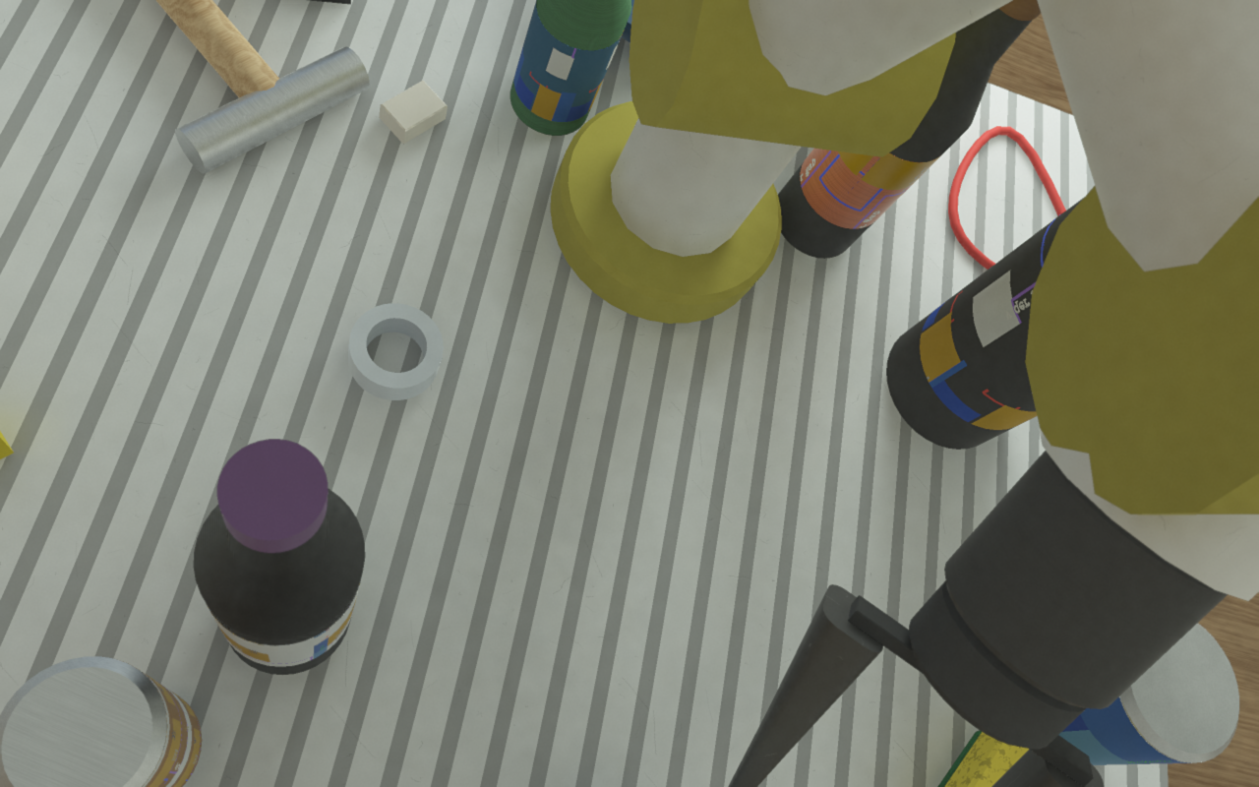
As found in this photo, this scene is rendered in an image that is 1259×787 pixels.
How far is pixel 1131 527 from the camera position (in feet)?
0.991

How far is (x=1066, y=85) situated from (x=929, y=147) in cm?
25.9

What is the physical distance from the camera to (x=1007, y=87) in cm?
188.6

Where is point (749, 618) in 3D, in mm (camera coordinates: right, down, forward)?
(68, 126, 560)

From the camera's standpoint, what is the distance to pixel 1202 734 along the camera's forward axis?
0.489 meters

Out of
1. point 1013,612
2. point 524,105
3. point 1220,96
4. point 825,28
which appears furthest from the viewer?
point 524,105

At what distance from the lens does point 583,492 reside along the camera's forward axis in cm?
55.8

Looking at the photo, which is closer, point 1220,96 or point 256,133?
point 1220,96

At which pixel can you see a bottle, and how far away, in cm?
(279, 559), 30.6 cm

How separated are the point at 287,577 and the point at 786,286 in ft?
1.328

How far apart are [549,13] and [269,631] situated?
36.2 centimetres

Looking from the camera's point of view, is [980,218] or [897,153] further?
[980,218]

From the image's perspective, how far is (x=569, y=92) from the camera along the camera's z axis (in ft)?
1.956

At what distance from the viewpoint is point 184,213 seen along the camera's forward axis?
0.548 m

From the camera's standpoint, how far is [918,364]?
0.611m

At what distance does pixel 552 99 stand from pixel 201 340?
0.246 m

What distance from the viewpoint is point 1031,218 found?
73.2 cm

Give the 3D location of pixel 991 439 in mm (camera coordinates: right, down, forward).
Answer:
(237, 30, 652)
